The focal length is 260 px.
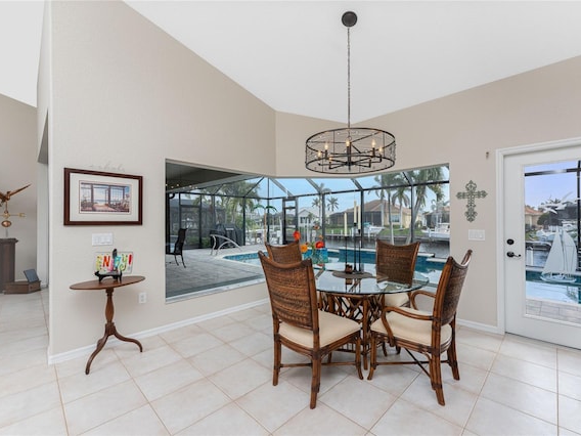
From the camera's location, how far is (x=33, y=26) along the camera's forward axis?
13.6ft

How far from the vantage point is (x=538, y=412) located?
177 cm

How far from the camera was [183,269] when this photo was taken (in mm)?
3780

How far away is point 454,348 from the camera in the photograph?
218cm

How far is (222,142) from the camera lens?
390 centimetres

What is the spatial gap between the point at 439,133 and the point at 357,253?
119 inches

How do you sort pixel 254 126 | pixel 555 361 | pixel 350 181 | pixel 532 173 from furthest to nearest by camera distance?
pixel 350 181 → pixel 254 126 → pixel 532 173 → pixel 555 361

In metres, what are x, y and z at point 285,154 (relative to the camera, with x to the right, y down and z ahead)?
(-0.07, -1.14, 4.72)

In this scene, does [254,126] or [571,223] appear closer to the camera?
[571,223]

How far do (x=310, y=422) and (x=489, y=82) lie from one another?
13.1ft

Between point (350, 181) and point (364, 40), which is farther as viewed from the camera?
point (350, 181)

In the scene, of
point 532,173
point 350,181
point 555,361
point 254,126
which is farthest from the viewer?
point 350,181

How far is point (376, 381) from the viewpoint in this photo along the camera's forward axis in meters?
2.20

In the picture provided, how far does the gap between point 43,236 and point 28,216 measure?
0.71 metres

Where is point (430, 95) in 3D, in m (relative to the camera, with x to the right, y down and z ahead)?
(1.93, -1.68, 3.53)

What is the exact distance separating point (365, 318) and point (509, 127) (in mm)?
2776

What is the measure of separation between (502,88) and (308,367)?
377cm

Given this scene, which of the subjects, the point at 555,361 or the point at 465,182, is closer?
the point at 555,361

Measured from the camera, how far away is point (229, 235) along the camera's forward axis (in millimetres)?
4554

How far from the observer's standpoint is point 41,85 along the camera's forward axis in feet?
13.8

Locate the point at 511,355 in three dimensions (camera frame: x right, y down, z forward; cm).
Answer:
(223, 138, 254)

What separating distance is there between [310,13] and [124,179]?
2.66 m

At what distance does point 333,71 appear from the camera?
3.51 meters
